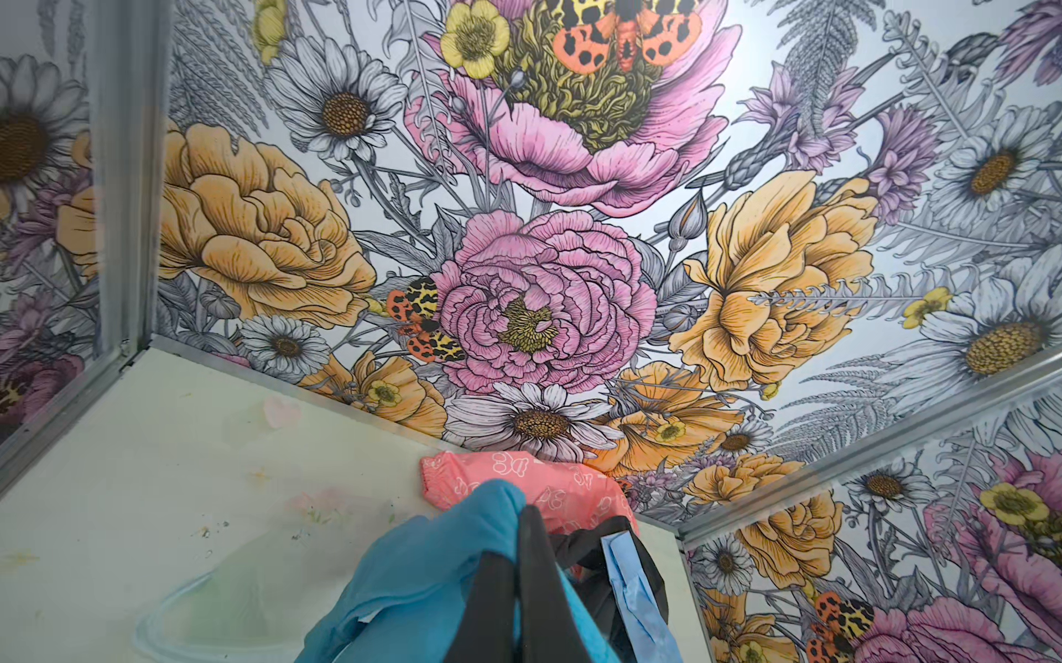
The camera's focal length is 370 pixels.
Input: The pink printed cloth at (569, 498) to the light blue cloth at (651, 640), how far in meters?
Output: roughly 0.240 m
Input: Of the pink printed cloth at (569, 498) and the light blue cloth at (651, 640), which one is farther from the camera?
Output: The pink printed cloth, it's more distant.
